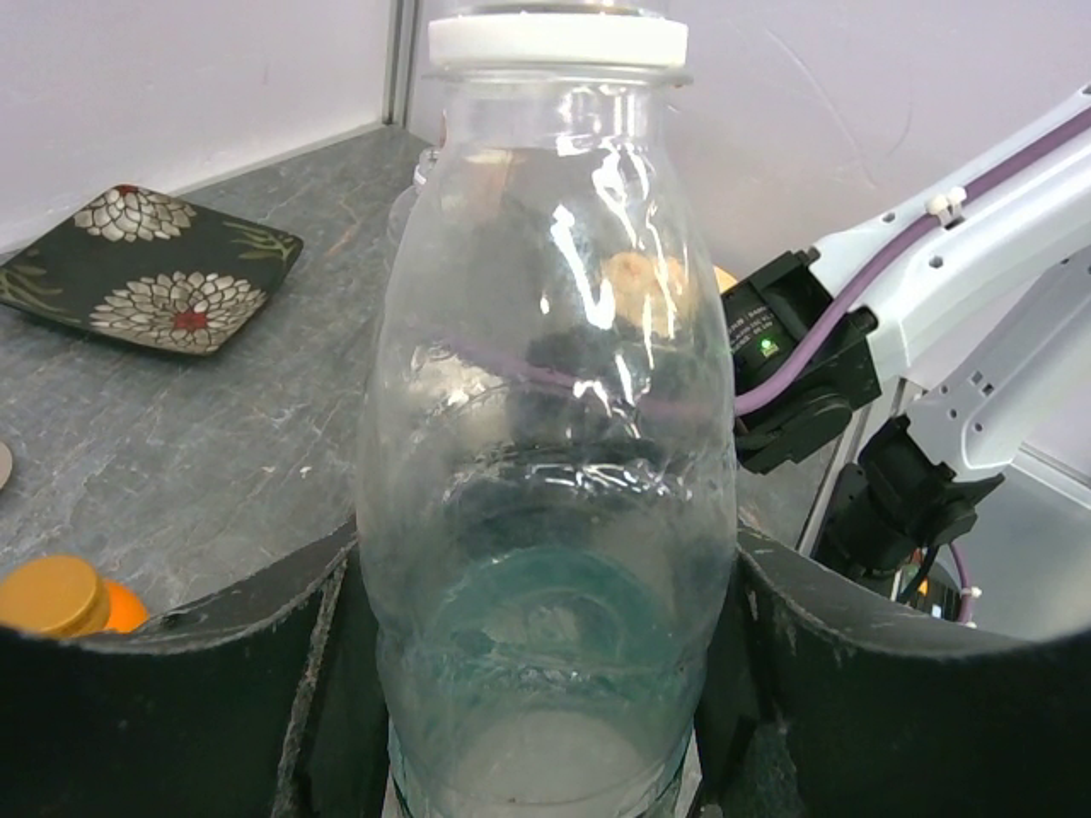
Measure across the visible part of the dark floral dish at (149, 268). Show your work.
True span ~ 19.3 cm
Opposite edges: (42, 238), (263, 303)
Span in pixels = sqrt((263 - 42)**2 + (303 - 238)**2) = 230 px
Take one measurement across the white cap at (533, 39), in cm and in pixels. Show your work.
True span ~ 2.9 cm
Opposite edges: (430, 39), (686, 41)
Span in pixels = sqrt((686 - 430)**2 + (41 - 39)**2) = 256 px
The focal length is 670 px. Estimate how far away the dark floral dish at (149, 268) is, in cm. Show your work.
Depth = focal length * true span / span in pixels = 670 * 19.3 / 230 = 56.2 cm
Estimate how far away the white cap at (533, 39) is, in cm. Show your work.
Depth = focal length * true span / span in pixels = 670 * 2.9 / 256 = 7.6 cm
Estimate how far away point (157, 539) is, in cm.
43.9
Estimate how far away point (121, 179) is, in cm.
66.2
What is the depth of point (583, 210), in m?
0.076
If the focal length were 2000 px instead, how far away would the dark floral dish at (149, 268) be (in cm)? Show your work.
Depth = focal length * true span / span in pixels = 2000 * 19.3 / 230 = 167.8 cm
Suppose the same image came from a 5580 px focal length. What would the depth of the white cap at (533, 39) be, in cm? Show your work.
Depth = focal length * true span / span in pixels = 5580 * 2.9 / 256 = 63.2 cm
